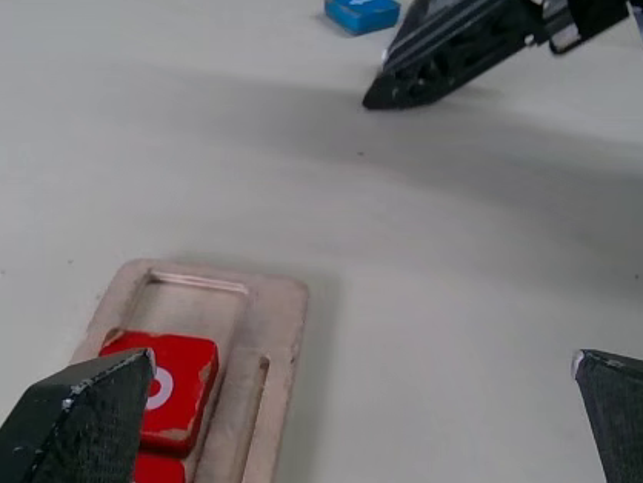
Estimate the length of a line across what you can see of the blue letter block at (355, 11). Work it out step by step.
Actual size ≈ 3.7 cm
Edges: (328, 17), (399, 4)
Apparent size = √((399 − 328)² + (17 − 4)²) = 72 px
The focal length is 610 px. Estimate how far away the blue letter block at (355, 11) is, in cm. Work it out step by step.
Depth = focal length × actual size ÷ apparent size = 610 × 3.7 ÷ 72 = 31.3 cm
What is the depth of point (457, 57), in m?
0.235
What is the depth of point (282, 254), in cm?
19.5
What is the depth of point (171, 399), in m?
0.153
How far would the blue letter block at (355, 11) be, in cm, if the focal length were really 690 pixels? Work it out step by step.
Depth = focal length × actual size ÷ apparent size = 690 × 3.7 ÷ 72 = 35.5 cm
